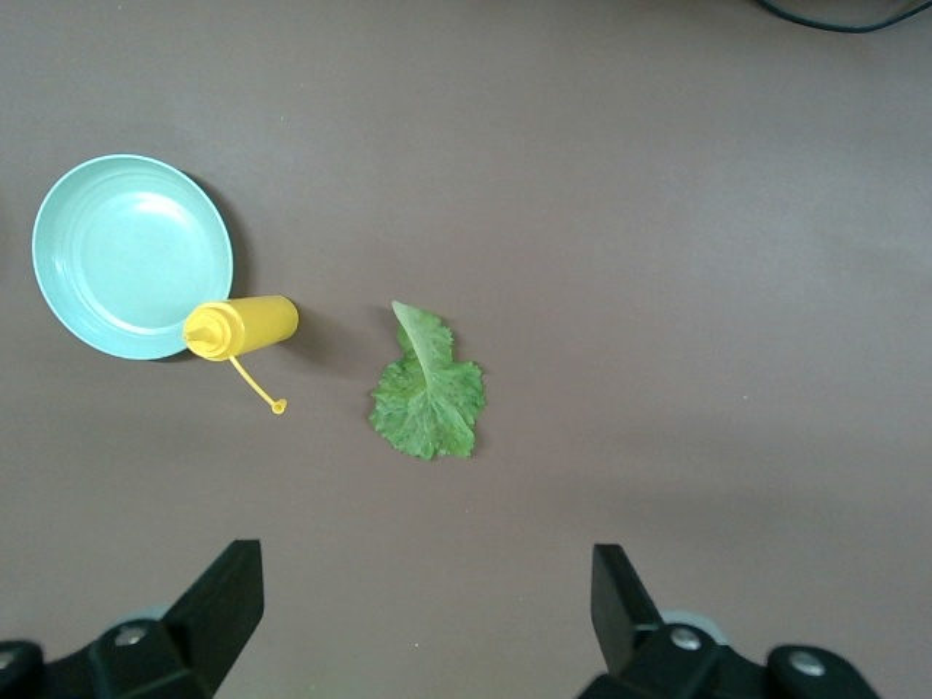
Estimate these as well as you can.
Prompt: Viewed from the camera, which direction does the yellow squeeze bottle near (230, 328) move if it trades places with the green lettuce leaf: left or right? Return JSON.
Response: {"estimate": "right"}

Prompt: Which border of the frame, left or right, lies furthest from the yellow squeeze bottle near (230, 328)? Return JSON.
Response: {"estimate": "right"}

